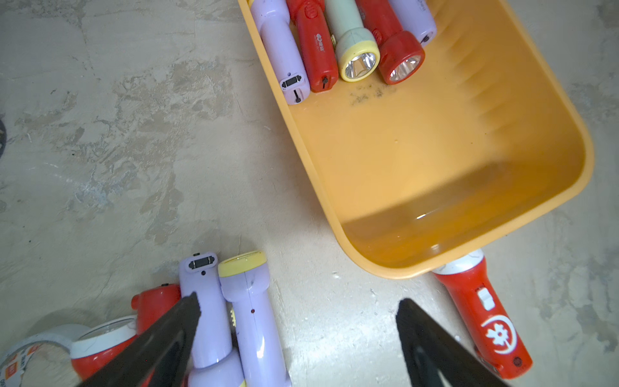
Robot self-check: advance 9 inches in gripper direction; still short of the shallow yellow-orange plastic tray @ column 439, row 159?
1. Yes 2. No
2. No
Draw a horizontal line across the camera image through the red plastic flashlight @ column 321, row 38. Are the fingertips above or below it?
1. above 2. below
2. below
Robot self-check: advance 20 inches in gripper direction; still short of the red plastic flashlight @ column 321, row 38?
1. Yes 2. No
2. No
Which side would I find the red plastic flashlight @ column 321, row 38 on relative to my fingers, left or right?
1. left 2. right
2. right
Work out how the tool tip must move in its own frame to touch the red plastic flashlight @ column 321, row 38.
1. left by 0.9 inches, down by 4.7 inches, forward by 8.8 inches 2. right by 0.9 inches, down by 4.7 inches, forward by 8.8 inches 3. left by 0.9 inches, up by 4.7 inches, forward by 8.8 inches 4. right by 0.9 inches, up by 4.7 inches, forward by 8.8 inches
4. right by 0.9 inches, up by 4.7 inches, forward by 8.8 inches
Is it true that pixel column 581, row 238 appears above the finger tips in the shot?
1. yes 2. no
1. yes
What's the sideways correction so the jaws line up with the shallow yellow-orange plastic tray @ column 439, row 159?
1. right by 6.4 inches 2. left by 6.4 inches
1. right by 6.4 inches
